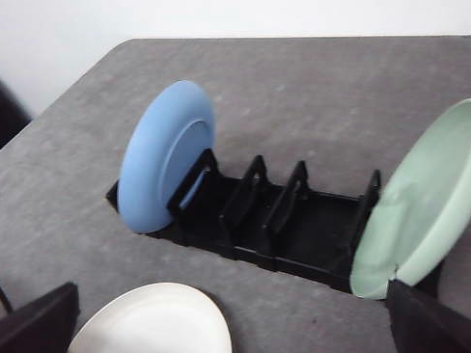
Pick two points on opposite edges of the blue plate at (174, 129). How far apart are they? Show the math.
Physical size ≈ 18.0 cm
Edges: (126, 223), (200, 89)
Size in pixels = √((200 - 126)² + (223 - 89)²) = 153 px
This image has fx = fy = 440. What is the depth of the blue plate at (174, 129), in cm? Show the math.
Distance from the camera = focal length · physical size / size in pixels = 440 · 18.0 / 153 = 51.8 cm
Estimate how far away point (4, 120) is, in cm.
176.3
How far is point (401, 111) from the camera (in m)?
0.617
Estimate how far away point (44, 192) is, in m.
0.763
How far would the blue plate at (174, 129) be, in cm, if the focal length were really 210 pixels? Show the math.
Distance from the camera = focal length · physical size / size in pixels = 210 · 18.0 / 153 = 24.7 cm
